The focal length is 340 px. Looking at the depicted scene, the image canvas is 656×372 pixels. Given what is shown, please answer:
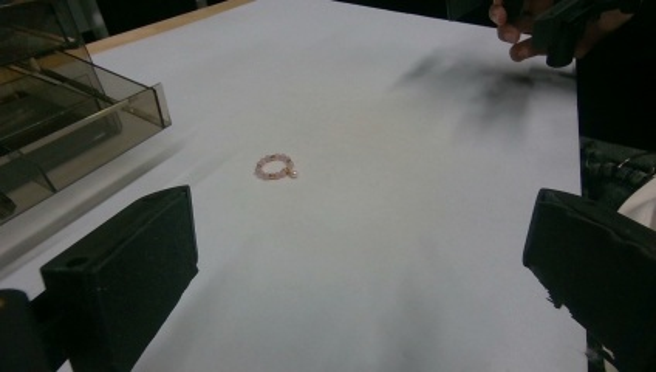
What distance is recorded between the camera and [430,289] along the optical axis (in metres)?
0.181

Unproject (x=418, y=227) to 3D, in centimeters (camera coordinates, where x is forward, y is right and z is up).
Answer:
(21.2, 5.7, -2.6)

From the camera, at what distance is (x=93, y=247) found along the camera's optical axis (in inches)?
2.44

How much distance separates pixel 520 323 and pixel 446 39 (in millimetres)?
402

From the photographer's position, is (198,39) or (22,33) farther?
(198,39)

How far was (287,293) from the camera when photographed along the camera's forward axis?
6.88 inches

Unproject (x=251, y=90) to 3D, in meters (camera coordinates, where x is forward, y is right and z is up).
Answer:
(0.335, -0.077, 0.095)

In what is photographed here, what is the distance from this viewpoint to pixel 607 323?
0.204ft

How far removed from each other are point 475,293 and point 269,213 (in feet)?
0.422

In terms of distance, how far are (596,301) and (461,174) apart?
0.648 feet

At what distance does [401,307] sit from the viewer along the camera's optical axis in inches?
6.78

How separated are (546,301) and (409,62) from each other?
0.303 meters

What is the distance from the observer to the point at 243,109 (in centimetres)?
30.7

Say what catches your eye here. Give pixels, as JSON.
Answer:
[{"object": "box", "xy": [68, 123]}]

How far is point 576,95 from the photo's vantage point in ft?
1.165

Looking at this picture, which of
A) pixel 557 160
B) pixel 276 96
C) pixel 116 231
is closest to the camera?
pixel 116 231

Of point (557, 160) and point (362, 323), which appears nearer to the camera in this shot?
point (362, 323)

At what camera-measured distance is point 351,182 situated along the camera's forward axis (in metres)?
0.240
